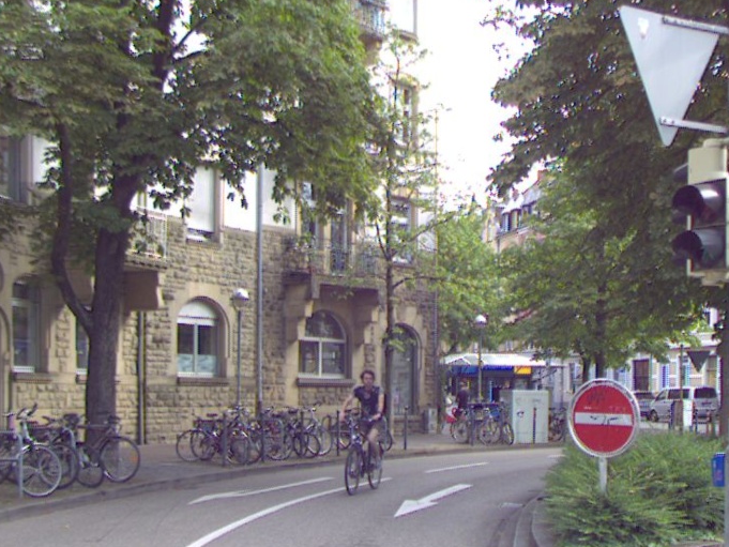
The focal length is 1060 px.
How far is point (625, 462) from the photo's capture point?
31.0 feet

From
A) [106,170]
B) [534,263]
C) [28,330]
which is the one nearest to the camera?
[106,170]

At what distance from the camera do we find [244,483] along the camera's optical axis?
16.9 metres

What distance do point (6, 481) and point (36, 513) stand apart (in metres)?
2.95

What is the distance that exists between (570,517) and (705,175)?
3663 mm

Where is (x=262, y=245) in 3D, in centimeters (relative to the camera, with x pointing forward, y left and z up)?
(2993, 285, 73)

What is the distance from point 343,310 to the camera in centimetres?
3209

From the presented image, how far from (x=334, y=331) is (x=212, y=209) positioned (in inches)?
276

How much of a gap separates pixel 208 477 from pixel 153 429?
822 centimetres

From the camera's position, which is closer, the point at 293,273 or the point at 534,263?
the point at 293,273

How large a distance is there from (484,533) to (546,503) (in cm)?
245

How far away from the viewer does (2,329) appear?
21.9 metres

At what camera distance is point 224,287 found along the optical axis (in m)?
28.5

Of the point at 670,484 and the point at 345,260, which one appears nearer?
the point at 670,484

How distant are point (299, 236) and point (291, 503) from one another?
59.0 feet

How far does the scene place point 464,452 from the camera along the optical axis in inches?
980

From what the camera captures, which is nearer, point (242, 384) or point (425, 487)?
point (425, 487)

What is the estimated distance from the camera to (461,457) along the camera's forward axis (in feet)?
74.2

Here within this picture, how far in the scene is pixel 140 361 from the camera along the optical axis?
25.9 metres

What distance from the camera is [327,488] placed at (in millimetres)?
15483

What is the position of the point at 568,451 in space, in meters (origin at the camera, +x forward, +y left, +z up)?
(9.47, -1.84, -1.54)

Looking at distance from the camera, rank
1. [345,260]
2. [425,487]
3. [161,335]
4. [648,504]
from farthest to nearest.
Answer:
1. [345,260]
2. [161,335]
3. [425,487]
4. [648,504]

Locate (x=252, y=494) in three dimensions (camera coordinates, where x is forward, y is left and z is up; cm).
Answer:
(1490, 160, -302)
